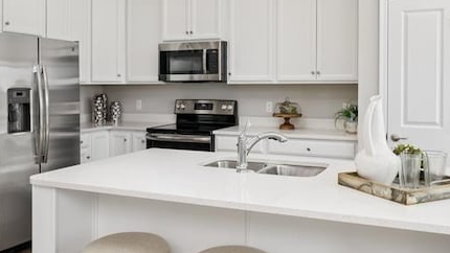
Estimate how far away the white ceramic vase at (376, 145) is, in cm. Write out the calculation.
Edge pixels: (369, 98), (392, 183)
Actual size ≈ 34.7 cm
Apparent size = √((392 - 369)² + (183 - 98)²) = 88 px
Focal length ≈ 450 px
Depth = focal length × actual size / apparent size = 450 × 34.7 / 88 = 177.4 cm
